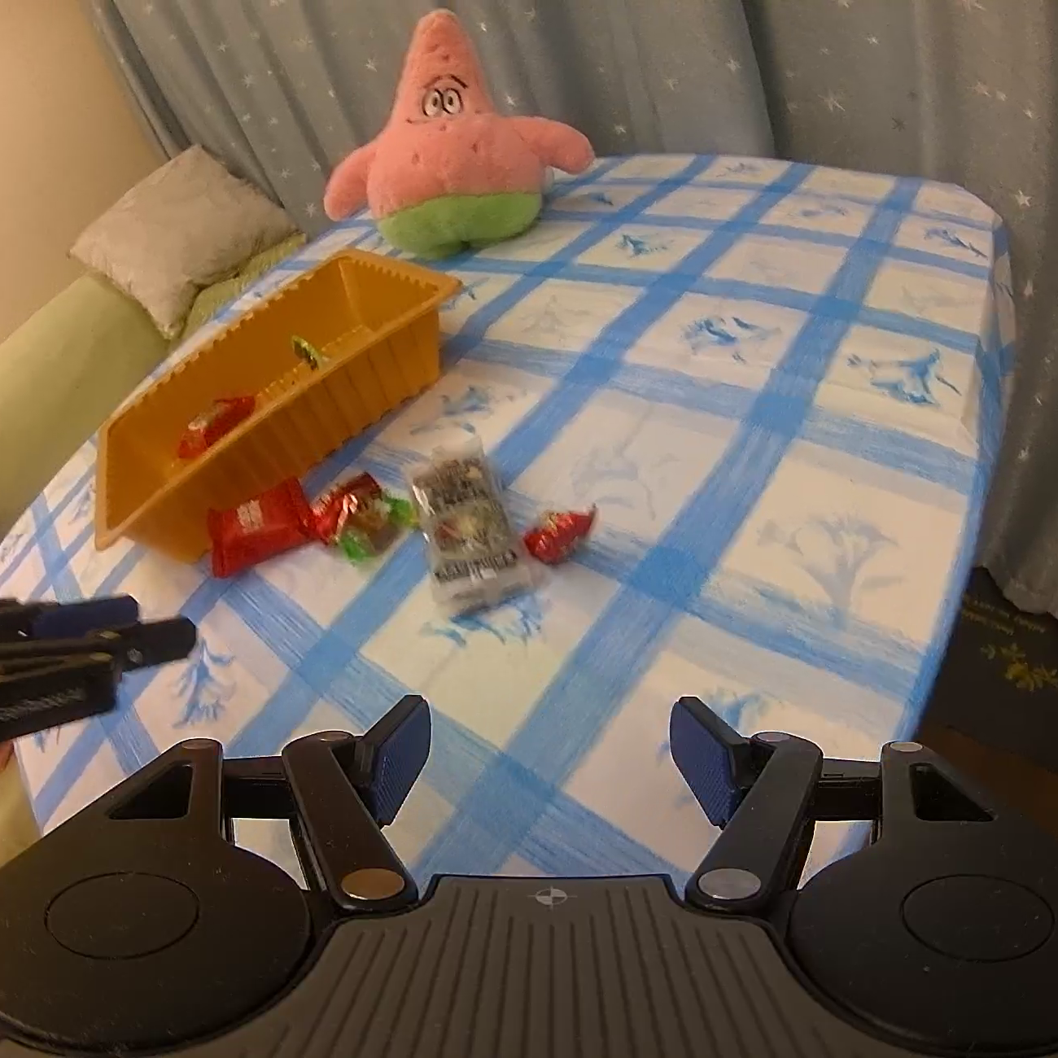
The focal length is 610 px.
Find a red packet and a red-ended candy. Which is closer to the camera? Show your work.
Red packet: pixel (273, 523), depth ≈ 31.6 cm
Red-ended candy: pixel (558, 531), depth ≈ 25.4 cm
Depths: 25.4 < 31.6
Closer to the camera: red-ended candy
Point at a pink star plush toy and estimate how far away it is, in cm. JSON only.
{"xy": [450, 177], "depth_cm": 43.9}
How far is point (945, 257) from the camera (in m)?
0.345
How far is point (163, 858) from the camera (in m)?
0.054
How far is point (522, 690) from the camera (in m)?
0.235
